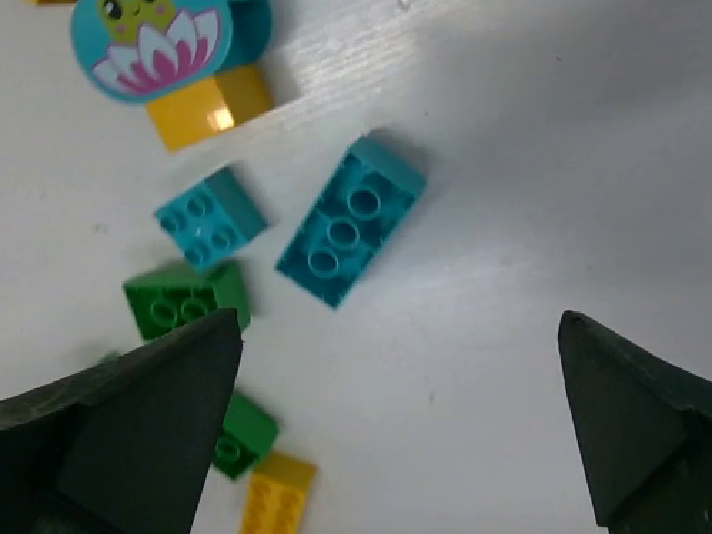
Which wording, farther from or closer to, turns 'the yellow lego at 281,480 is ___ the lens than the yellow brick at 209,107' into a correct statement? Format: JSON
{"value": "farther from"}
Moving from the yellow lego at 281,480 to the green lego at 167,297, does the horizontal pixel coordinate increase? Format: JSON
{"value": "no"}
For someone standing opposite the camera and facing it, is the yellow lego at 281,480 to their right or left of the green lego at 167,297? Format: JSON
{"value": "left"}
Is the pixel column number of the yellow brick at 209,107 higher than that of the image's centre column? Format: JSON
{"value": "no"}
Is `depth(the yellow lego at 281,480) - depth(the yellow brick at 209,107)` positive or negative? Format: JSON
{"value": "positive"}
